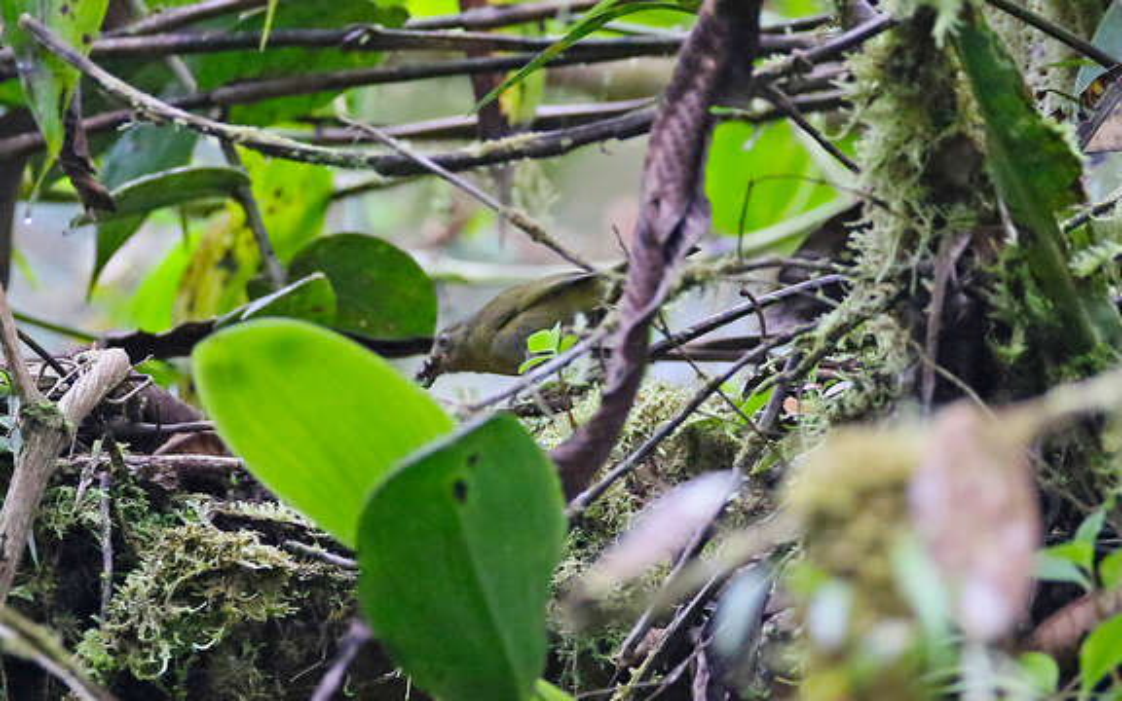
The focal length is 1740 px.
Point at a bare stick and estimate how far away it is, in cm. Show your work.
Position in the image: (246, 137)
Opposite edges: (24, 26), (637, 131)
Size in the image = sqrt((637 - 24)**2 + (131 - 26)**2) = 622 px
Real size ~ 34.5 cm
Depth = focal length * real size / size in the image = 1740 * 34.5 / 622 = 96.5 cm
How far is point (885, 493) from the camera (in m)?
0.59
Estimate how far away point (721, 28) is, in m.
0.75
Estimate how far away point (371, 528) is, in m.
0.68
